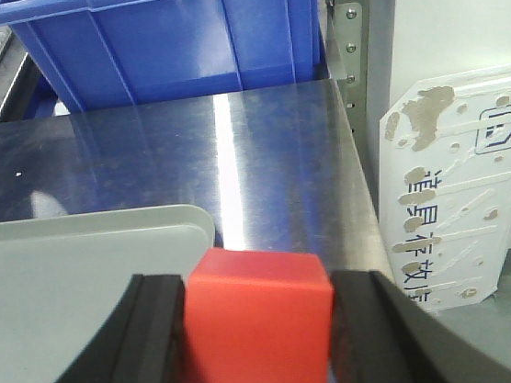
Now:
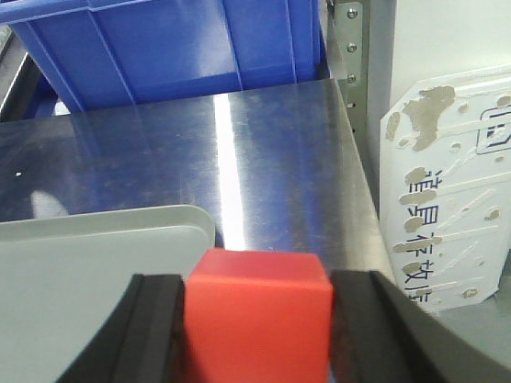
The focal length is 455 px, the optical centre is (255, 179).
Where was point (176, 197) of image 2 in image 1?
[176, 196]
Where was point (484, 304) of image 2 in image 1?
[483, 304]
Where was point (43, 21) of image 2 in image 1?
[43, 22]
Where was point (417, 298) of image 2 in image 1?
[417, 298]
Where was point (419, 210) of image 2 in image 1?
[418, 210]
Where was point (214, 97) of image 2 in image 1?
[214, 98]
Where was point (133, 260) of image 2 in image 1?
[133, 260]
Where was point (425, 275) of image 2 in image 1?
[424, 275]
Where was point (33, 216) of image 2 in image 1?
[33, 216]
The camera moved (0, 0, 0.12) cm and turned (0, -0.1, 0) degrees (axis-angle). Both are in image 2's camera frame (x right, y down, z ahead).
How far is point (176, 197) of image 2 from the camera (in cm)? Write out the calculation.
Match in image 1: (176, 196)
Lens distortion: small
Without the rotation = (176, 196) rotated by (0, 0.1, 0) degrees = (177, 196)
Disparity in x = 177 − 176 = 1 px, too small to triangulate
Estimated depth ≈ 41.9 cm
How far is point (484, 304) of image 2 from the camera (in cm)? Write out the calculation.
Match in image 1: (483, 304)
Lens distortion: small
Without the rotation = (483, 304) rotated by (0, 0.1, 0) degrees = (484, 304)
Disparity in x = 484 − 484 = 0 px, too small to triangulate
Estimated depth ≈ 118.6 cm
